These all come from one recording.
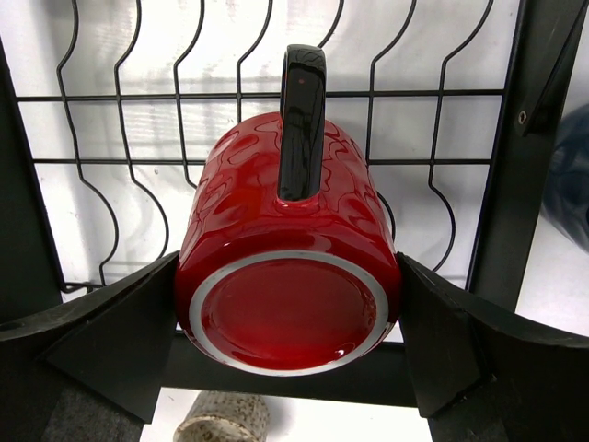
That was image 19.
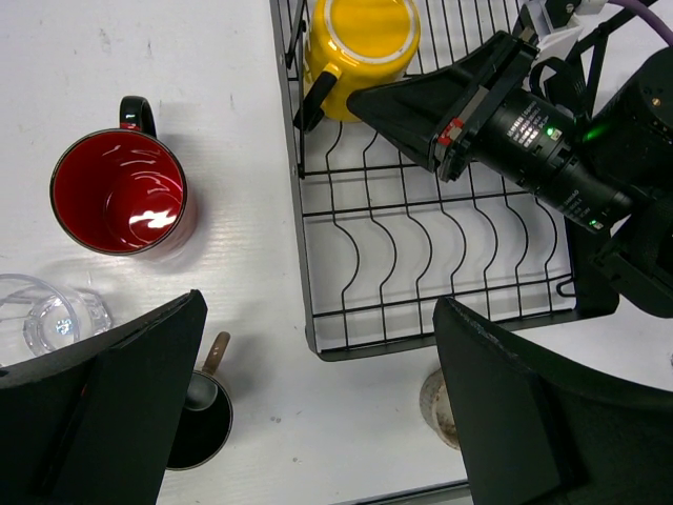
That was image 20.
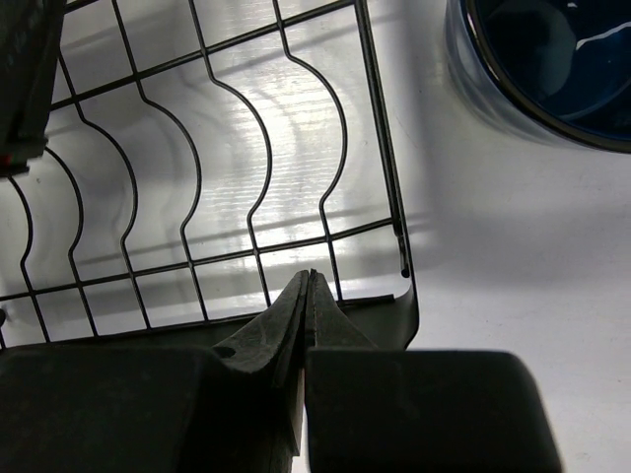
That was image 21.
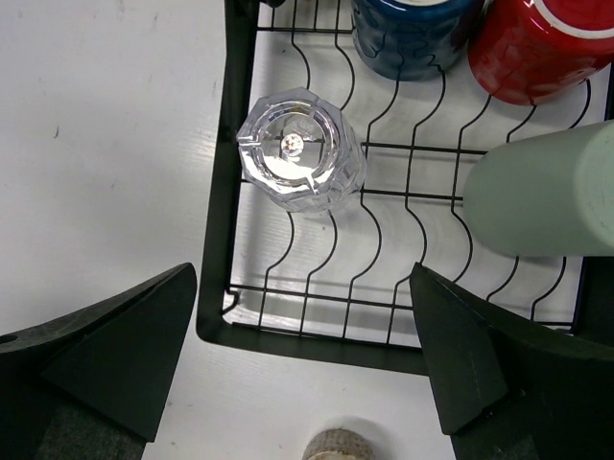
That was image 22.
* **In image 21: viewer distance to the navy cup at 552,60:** 158 mm
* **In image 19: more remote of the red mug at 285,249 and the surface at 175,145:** the surface at 175,145
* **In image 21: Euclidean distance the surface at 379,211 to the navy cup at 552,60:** 96 mm
